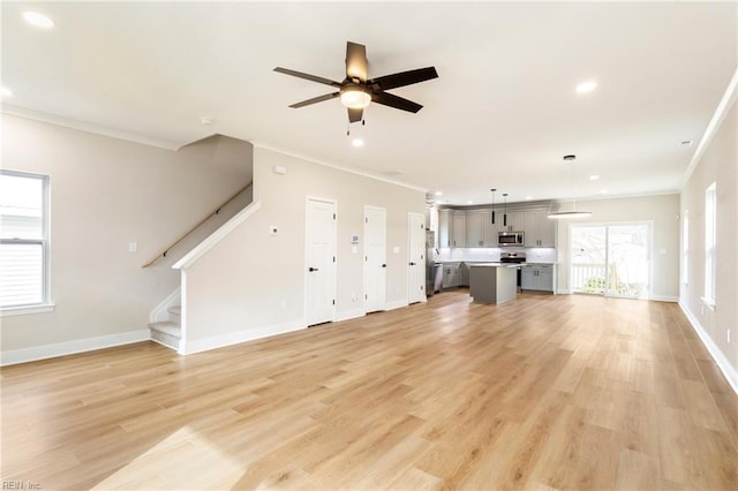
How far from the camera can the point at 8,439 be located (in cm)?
231

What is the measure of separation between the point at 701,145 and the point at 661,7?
3992 mm

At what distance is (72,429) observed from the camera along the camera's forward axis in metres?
2.45

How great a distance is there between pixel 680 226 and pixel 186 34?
34.6 ft

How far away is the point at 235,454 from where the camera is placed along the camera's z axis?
215 centimetres

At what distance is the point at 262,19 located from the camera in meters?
2.25

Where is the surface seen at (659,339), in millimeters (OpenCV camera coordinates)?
(4225, 1369, 4941)

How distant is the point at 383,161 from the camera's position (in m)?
5.87

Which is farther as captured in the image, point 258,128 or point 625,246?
point 625,246

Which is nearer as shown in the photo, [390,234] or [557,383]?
[557,383]

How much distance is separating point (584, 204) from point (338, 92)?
9.73 metres

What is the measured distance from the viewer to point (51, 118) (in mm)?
3994

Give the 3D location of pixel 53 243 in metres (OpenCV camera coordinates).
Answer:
(-3.77, -0.02, 4.06)

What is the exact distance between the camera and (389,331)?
17.6ft

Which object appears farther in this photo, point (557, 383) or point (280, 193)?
point (280, 193)

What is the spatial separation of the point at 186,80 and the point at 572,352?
17.3 ft

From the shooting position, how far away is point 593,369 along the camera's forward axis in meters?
3.68

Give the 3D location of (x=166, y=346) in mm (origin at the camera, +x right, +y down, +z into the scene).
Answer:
(-2699, 1346, 4523)

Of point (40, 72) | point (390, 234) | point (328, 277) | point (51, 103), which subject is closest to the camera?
point (40, 72)

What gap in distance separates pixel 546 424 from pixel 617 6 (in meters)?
2.84

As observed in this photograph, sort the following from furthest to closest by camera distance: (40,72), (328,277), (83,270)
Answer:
(328,277) → (83,270) → (40,72)

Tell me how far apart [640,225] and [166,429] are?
11.1 m

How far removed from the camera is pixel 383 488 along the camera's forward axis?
6.05 feet
